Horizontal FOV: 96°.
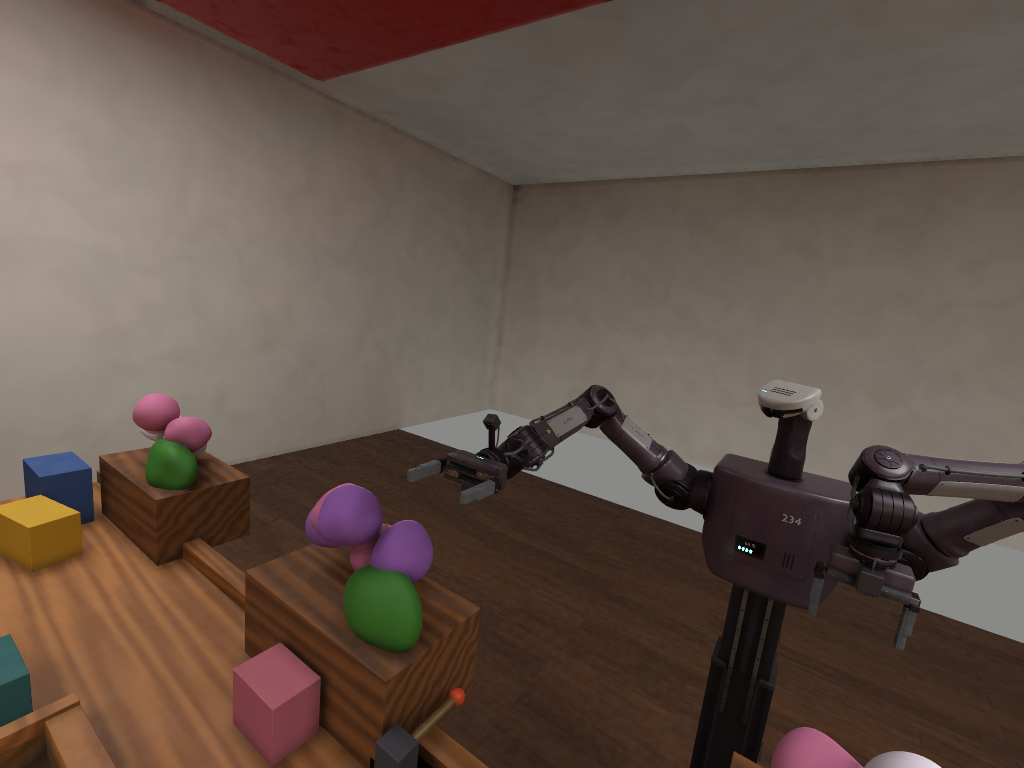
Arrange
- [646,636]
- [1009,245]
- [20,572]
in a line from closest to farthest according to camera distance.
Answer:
[20,572], [646,636], [1009,245]

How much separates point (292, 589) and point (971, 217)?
644.4 centimetres

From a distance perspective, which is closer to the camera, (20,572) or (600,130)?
(20,572)

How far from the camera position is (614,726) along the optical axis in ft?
6.98

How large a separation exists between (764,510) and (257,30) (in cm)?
177.2

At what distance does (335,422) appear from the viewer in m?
5.46

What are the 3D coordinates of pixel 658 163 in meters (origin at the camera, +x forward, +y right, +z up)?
(5.634, 1.781, 2.681)

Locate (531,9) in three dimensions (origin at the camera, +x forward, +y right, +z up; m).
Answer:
(1.032, 0.043, 0.834)

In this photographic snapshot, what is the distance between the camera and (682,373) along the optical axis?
6.20 m

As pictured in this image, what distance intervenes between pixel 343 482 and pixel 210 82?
11.790 ft

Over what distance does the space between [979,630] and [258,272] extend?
20.923 ft

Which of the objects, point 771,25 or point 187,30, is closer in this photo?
point 771,25

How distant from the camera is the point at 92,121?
329.3 cm

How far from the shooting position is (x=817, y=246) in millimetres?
5251

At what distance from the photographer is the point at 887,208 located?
4884 millimetres

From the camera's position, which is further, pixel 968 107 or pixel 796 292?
pixel 796 292

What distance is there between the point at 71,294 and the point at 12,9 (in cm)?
176.0

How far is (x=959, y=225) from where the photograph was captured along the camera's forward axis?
15.057ft

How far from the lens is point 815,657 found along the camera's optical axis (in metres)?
2.73

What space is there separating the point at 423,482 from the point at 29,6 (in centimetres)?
437.5

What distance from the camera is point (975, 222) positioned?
452.5cm

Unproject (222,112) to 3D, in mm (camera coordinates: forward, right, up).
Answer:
(3937, -2460, 2307)

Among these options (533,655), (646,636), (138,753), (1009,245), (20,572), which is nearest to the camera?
(138,753)
